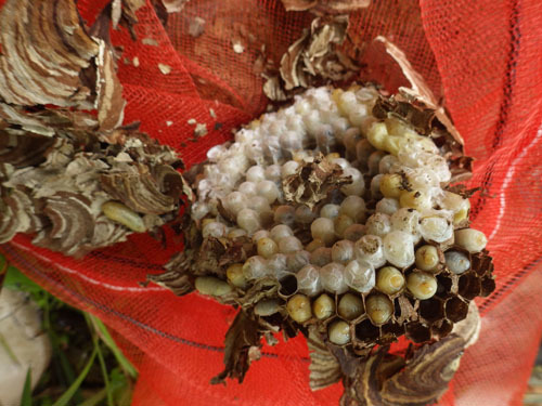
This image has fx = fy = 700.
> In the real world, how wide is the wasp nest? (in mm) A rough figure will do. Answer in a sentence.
It measures about 76 millimetres.
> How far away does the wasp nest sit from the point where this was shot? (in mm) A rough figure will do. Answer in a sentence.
That's 181 millimetres.
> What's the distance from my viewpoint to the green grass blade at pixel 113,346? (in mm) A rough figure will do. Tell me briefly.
About 250 millimetres from the camera.
